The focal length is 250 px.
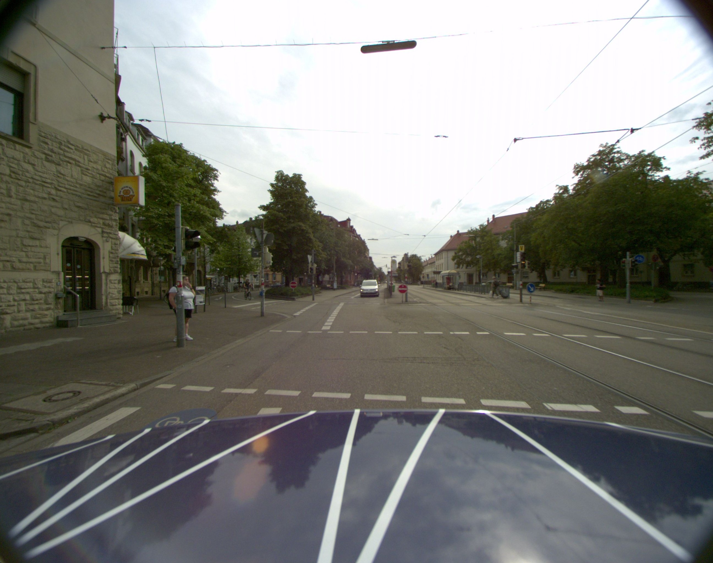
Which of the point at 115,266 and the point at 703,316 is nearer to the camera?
the point at 115,266

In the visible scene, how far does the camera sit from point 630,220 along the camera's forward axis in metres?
19.2

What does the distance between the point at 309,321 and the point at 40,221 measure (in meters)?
8.38

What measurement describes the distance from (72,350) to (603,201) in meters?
33.2

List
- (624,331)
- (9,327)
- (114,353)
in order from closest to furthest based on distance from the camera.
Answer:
(114,353) < (9,327) < (624,331)

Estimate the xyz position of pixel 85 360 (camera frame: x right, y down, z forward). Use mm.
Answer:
(-5510, 1547, 5060)

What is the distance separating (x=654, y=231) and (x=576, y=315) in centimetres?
1444

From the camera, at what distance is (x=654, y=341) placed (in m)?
6.43

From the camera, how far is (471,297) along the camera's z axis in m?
23.3

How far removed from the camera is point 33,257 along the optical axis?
693 cm

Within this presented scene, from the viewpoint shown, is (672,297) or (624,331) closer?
(624,331)

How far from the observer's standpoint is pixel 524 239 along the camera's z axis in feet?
122

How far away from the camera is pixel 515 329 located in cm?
826

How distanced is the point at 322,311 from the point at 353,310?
1.71m

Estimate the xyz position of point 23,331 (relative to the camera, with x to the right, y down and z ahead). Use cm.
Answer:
(-894, 126, 669)

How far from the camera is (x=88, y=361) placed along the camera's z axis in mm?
5064

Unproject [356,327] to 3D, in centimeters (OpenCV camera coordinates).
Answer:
(-6, 158, 917)

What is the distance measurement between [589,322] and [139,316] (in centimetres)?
1849

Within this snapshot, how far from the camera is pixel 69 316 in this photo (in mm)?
7932

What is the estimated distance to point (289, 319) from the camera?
1112cm

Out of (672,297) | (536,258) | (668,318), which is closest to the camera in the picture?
(668,318)

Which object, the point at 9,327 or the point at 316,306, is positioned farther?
the point at 316,306

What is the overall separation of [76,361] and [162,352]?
4.54 ft
